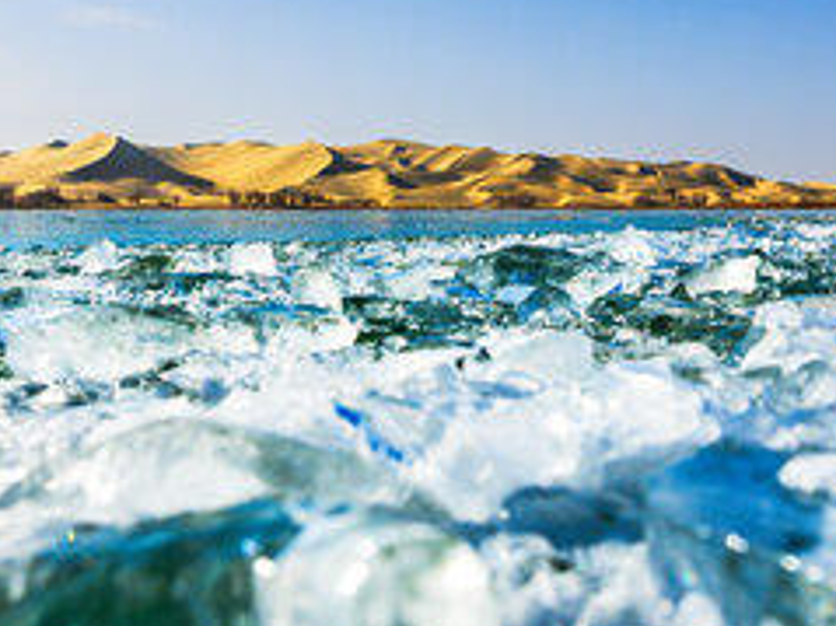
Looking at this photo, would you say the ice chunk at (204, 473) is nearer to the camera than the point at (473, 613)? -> No.
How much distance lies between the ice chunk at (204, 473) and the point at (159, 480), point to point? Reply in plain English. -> The Euclidean distance from the ice chunk at (204, 473) to the point at (159, 480) measures 2.0 centimeters.
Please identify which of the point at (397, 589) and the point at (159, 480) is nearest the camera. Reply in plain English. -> Looking at the point at (397, 589) and the point at (159, 480), the camera sits closer to the point at (397, 589).
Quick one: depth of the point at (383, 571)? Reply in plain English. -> By my estimate, the point at (383, 571) is 40.6 centimeters from the camera.
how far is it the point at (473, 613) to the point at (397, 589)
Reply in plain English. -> Going straight from the point at (473, 613) to the point at (397, 589) covers 2.8 centimeters.
